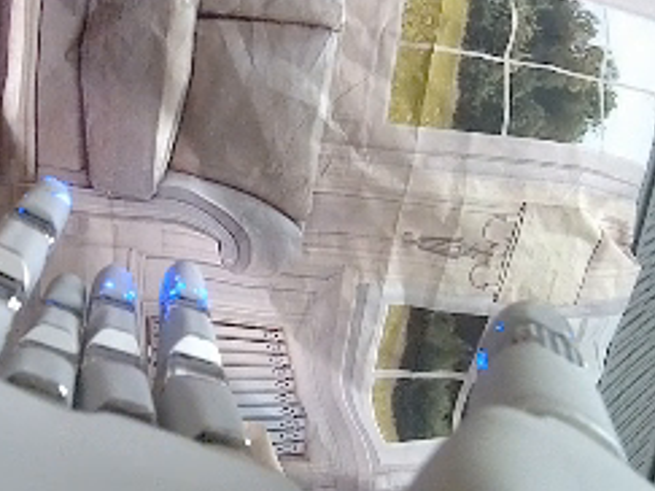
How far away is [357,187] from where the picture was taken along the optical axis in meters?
0.683

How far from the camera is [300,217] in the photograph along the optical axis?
0.685 metres

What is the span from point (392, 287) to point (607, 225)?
0.835ft

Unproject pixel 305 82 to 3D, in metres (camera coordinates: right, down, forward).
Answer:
(-0.028, -0.157, 0.650)

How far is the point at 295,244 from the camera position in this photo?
0.691m

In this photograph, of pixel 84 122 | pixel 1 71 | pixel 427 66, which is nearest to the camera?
pixel 1 71

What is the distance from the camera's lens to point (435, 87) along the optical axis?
2.223 feet

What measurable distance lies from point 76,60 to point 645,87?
645mm

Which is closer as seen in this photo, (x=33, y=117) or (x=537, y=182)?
(x=33, y=117)

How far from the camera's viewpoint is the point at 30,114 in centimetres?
54.1

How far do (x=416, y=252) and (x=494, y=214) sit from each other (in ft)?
0.285

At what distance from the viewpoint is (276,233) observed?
26.99 inches

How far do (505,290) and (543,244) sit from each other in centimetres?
6.0

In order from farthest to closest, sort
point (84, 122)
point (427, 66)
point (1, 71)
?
point (427, 66)
point (84, 122)
point (1, 71)

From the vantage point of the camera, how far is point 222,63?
629 millimetres

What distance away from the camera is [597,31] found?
767 mm

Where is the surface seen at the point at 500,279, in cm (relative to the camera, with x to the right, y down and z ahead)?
(18.3, 3.7, 74.3)

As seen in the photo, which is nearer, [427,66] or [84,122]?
[84,122]

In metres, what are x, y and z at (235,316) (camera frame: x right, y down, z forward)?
(-0.102, 0.072, 0.649)

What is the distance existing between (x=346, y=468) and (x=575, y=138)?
1.352 ft

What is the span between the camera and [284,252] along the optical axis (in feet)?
2.269

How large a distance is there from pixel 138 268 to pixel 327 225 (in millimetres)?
222
